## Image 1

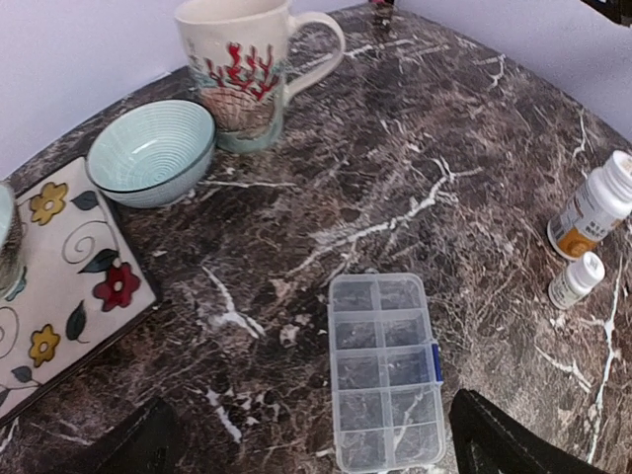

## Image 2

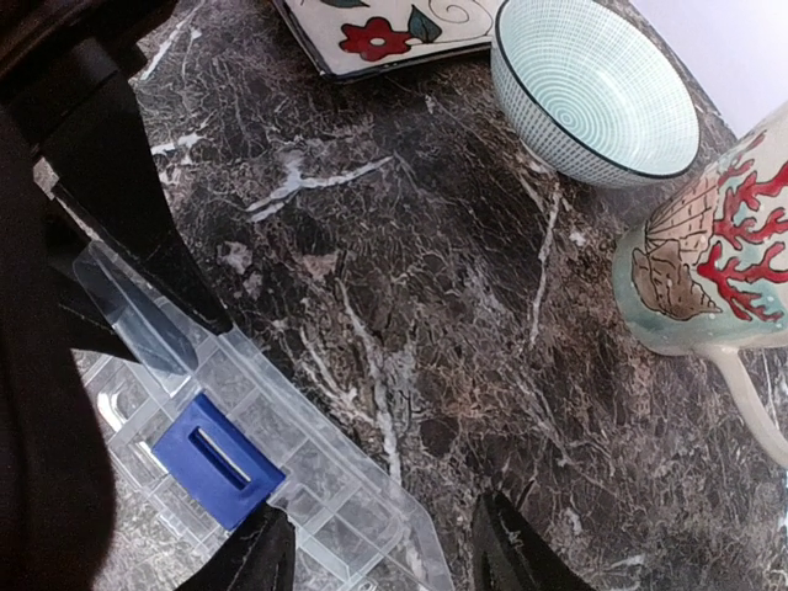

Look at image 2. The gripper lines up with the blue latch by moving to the left.
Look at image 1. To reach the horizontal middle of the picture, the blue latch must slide left.
